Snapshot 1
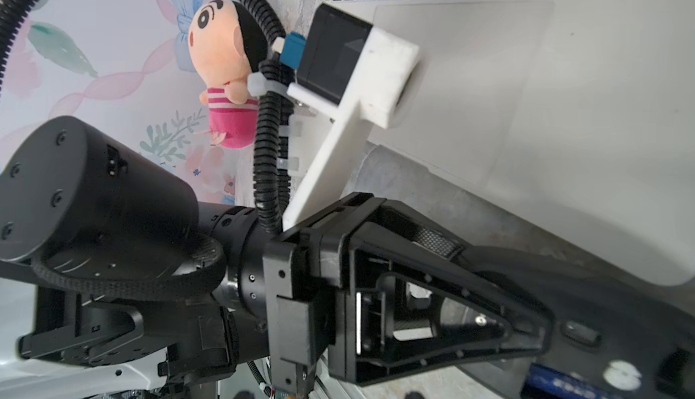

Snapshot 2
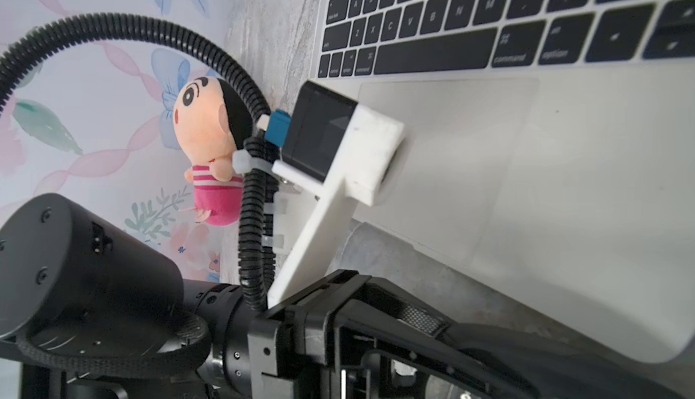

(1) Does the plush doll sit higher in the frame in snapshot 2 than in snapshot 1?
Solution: No
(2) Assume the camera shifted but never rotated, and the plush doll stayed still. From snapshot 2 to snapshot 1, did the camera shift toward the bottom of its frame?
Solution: Yes
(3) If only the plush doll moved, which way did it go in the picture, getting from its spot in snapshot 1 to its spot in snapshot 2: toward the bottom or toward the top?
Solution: Toward the bottom
